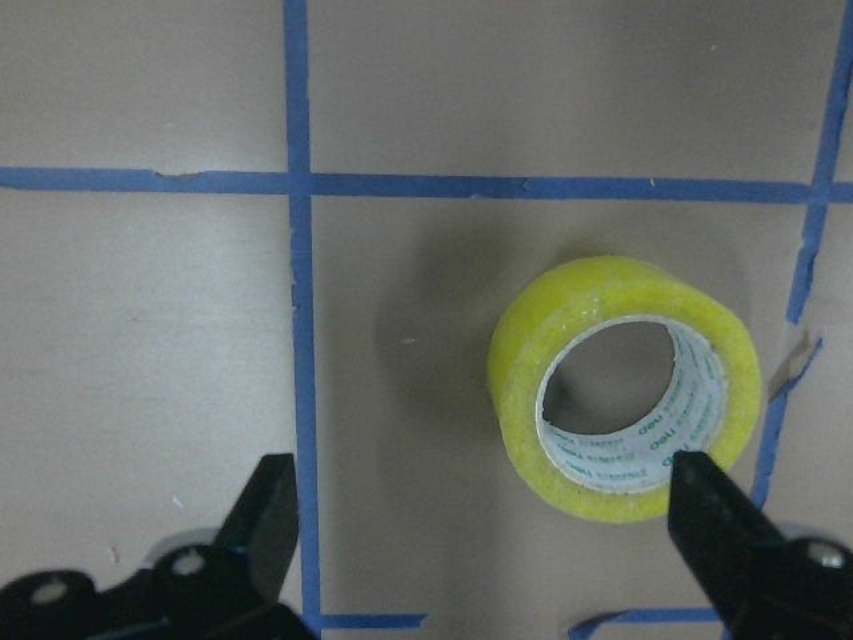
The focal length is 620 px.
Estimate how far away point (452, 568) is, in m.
0.336
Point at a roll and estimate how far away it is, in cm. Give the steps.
Pixel: (605, 479)
Endpoints: (510, 459), (724, 308)
Span in pixels = sqrt((724 - 510)**2 + (459 - 308)**2) = 262 px
True span ~ 10.8 cm
Depth = focal length * true span / span in pixels = 620 * 10.8 / 262 = 25.6 cm
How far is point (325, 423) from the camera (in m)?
0.308
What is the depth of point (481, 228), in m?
0.284
